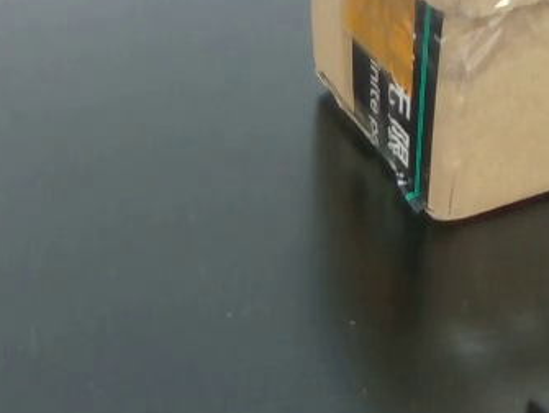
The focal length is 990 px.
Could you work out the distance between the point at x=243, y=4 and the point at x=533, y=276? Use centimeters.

21.8 cm

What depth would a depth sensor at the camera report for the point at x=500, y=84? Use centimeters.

31.4 cm

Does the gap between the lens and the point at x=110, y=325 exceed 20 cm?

yes

